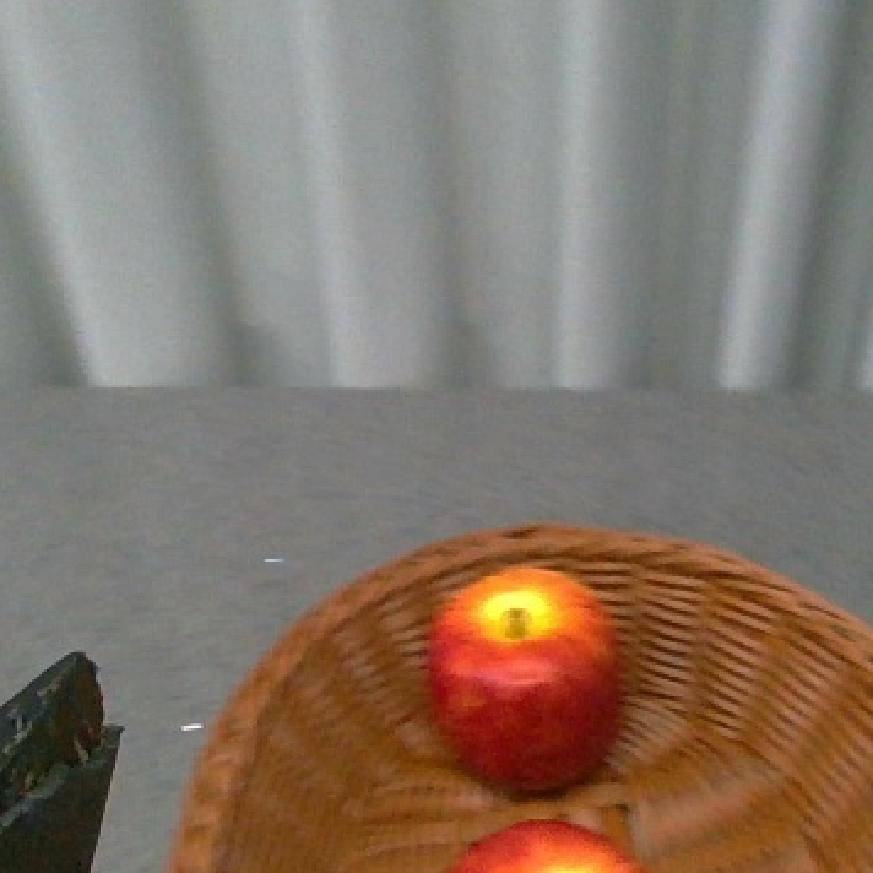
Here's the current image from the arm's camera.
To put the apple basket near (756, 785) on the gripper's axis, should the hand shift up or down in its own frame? In the gripper's frame, the vertical direction toward the apple basket near (756, 785) is down.
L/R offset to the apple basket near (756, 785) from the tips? Relative to the jaws, the side-to-side position of the apple basket is 11.7 cm right.
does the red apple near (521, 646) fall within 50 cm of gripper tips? Yes
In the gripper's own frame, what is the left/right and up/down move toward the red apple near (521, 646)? To line the gripper up with the red apple near (521, 646) in its own frame, it should move 3.0 cm right and 14.5 cm down.
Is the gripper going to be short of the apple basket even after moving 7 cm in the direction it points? Yes
